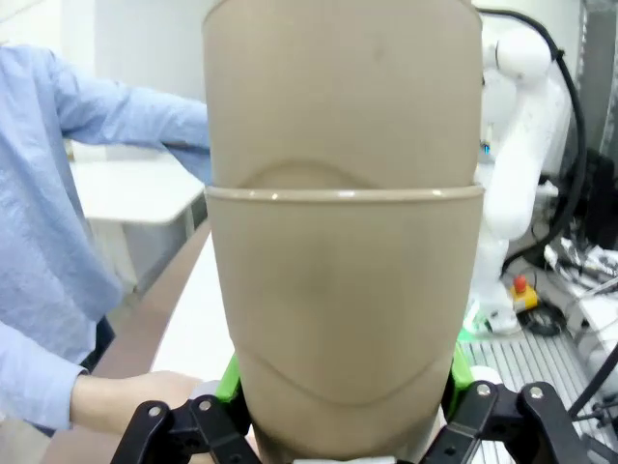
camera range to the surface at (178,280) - 76.7 centimeters
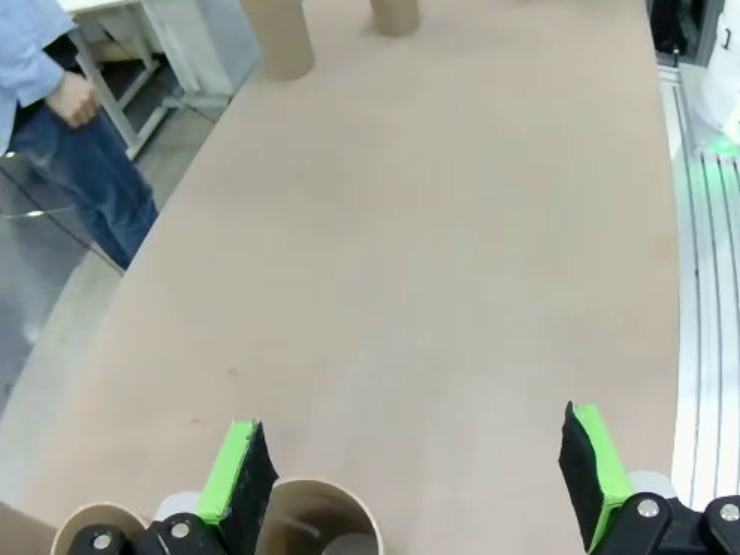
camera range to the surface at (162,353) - 52.7 centimeters
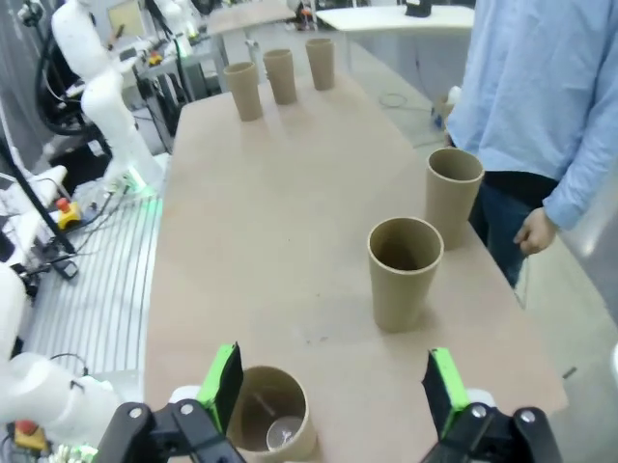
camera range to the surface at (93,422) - 44.7 centimeters
